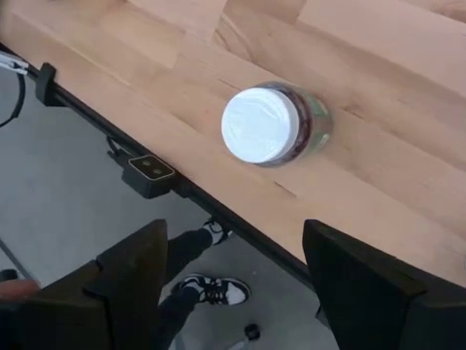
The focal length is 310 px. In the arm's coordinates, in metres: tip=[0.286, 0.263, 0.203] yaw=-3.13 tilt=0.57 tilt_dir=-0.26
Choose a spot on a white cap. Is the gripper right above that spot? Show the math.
White cap: at (260, 116)
Going straight down, the gripper lands at: (344, 156)
Gap right in the image ≈ -0.036 m
Gap up in the image ≈ 0.037 m
Image right, in the arm's axes = (cos(yaw), sin(yaw)) = (cos(-3.13), sin(-3.13)) = (-1.000, -0.012)
Image up, in the arm's axes = (-sin(yaw), cos(yaw)) = (0.012, -1.000)
Move = gap right × image right + gap up × image up = -0.036 × (-1.000, -0.012) + 0.037 × (0.012, -1.000) = (0.036, -0.037) m
Goal = tip + move = (0.286, 0.263) + (0.036, -0.037) = (0.322, 0.226) m
Distance to move = √(0.036² + (-0.037)²) = 0.052 m
Lined up (within 0.02 m)? 0.052 ≥ 0.02, so no
